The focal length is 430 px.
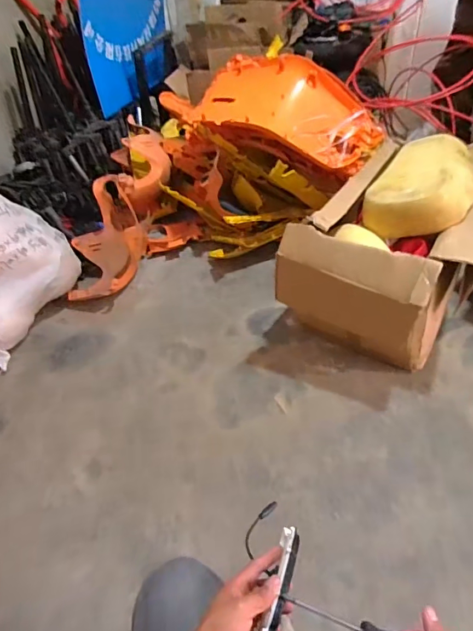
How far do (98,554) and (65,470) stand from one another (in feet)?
0.766

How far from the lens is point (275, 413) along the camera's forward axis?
1.188 metres

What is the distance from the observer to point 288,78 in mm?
1449

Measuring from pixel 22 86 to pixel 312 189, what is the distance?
3.742 ft

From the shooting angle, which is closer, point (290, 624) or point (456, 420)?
point (290, 624)

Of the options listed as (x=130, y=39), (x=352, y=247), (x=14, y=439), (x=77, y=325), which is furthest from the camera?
(x=130, y=39)

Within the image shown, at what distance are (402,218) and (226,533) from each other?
2.860ft

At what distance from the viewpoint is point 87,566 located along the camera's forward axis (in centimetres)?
96.9

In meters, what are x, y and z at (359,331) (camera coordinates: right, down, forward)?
(0.351, 0.044, 1.186)

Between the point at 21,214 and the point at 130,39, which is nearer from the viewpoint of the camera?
the point at 21,214

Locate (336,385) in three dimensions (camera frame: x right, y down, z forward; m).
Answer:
(0.295, 0.205, 1.233)

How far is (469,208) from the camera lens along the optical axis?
3.430ft

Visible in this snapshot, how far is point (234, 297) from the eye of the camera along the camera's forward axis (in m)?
1.520

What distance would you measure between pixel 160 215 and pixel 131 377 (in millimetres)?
855

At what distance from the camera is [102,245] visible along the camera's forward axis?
1678 mm

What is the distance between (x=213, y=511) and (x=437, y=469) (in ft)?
1.838

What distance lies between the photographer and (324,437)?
1.134m

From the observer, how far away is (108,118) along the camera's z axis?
73.43 inches

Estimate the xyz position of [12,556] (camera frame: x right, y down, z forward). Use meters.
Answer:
(-0.481, 0.521, 0.942)

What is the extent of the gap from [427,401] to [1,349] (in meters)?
1.296

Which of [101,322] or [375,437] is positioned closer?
[375,437]

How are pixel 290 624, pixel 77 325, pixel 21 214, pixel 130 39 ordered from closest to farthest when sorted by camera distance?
pixel 290 624
pixel 21 214
pixel 77 325
pixel 130 39

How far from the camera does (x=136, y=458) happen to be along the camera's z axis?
1.126 m
